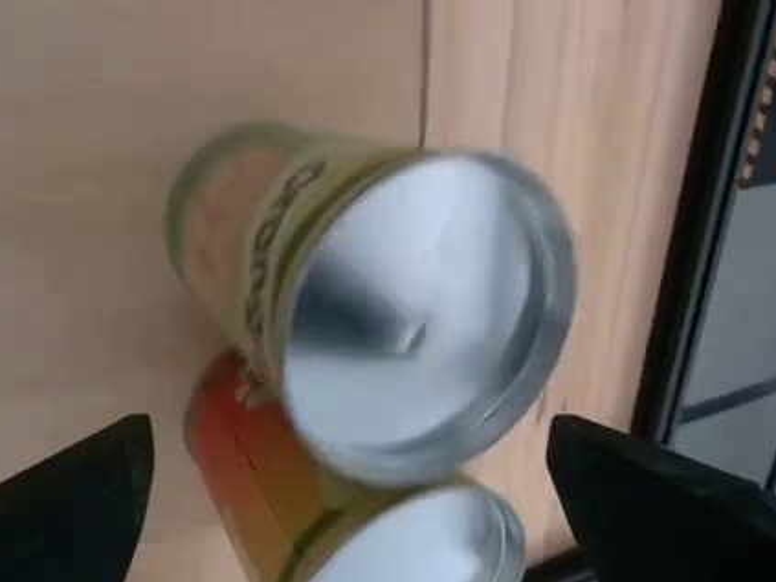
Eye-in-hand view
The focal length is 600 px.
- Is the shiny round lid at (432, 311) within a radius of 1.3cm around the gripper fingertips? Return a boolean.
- false
